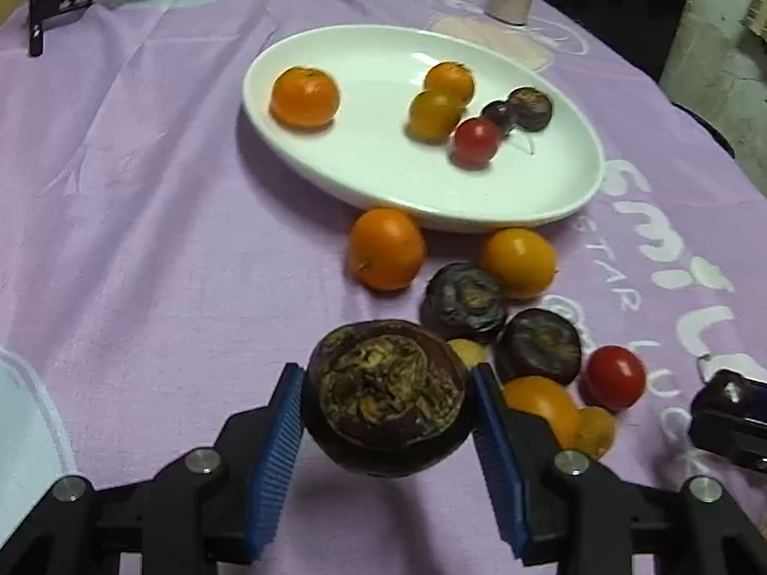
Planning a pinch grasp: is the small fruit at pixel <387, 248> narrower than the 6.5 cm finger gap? Yes
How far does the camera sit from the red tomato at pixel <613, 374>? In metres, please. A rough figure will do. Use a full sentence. Seen from the camera, the red tomato at pixel <613, 374> lies at a depth of 0.19 m.
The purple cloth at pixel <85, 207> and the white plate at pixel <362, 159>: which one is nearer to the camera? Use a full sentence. Of the purple cloth at pixel <85, 207> and the white plate at pixel <362, 159>, the one in front from the camera's view is the purple cloth.
